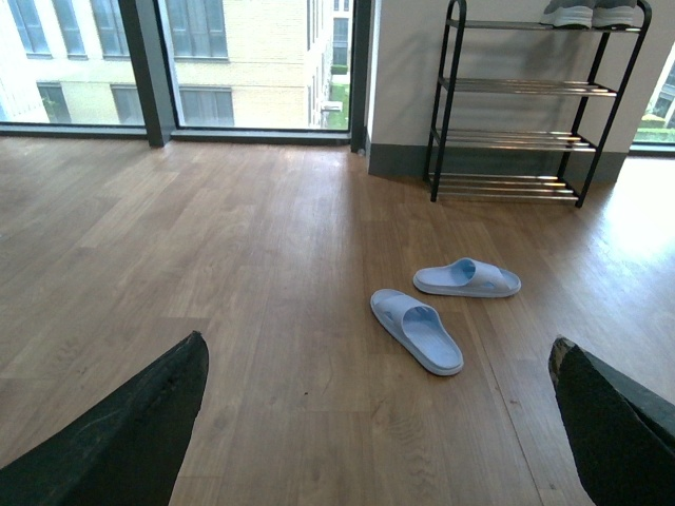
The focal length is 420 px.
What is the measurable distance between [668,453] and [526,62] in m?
1.606

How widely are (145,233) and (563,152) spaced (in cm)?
146.6

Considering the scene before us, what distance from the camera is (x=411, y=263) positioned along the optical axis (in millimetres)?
1048

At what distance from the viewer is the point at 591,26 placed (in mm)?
1187

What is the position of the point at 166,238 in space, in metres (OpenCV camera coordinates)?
(-0.465, -0.052, 1.143)

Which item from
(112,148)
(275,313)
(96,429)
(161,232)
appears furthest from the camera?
(112,148)

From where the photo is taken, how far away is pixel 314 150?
185.7cm

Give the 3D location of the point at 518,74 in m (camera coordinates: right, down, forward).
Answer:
(0.617, -0.623, 1.416)

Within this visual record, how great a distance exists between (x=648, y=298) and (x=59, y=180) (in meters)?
1.850

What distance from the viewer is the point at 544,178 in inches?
61.20

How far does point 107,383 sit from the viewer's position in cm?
70.7

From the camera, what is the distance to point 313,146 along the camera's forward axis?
6.282 feet

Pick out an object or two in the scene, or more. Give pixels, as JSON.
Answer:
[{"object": "grey sneakers", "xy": [592, 14]}]

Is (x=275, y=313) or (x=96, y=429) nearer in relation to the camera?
(x=96, y=429)

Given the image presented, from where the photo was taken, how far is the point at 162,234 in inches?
45.95

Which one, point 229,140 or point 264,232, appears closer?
point 264,232

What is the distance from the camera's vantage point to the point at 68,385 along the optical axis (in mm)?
700

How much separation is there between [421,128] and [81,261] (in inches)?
45.54
